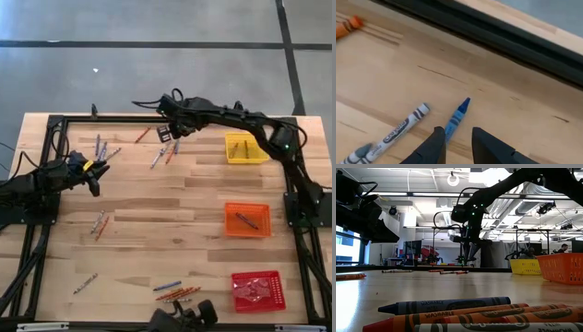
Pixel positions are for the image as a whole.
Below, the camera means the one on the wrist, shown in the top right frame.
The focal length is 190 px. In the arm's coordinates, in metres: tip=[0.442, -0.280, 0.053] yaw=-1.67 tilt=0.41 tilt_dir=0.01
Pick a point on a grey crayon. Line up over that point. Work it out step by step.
Grey crayon: at (397, 133)
Spot straight below the gripper: (458, 127)
Error right in the image ≈ -0.053 m
Error up in the image ≈ -0.005 m
Image right, in the arm's axes = (cos(yaw), sin(yaw)) = (cos(-1.67), sin(-1.67)) = (-0.099, -0.995)
Image up, in the arm's axes = (-sin(yaw), cos(yaw)) = (0.995, -0.099)
Move = error right × image right + error up × image up = -0.053 × (-0.099, -0.995) + (-0.005) × (0.995, -0.099) = (0.000, 0.053) m
New position = tip + move = (0.442, -0.280) + (0.000, 0.053) = (0.442, -0.227) m
Distance to move = √(0.000² + 0.053²) = 0.053 m
Lined up to begin with (within 0.02 m)? 0.053 ≥ 0.02, so no
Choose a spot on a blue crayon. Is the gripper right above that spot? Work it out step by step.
Blue crayon: at (456, 117)
Spot straight below the gripper: (458, 127)
Error right in the image ≈ -0.001 m
Error up in the image ≈ 0.009 m
Image right, in the arm's axes = (cos(yaw), sin(yaw)) = (cos(-1.67), sin(-1.67)) = (-0.099, -0.995)
Image up, in the arm's axes = (-sin(yaw), cos(yaw)) = (0.995, -0.099)
Move = error right × image right + error up × image up = -0.001 × (-0.099, -0.995) + 0.009 × (0.995, -0.099) = (0.009, 0.000) m
New position = tip + move = (0.442, -0.280) + (0.009, 0.000) = (0.451, -0.280) m
Distance to move = √(0.009² + 0.000²) = 0.009 m
Lined up (within 0.02 m)? 0.009 < 0.02, so yes
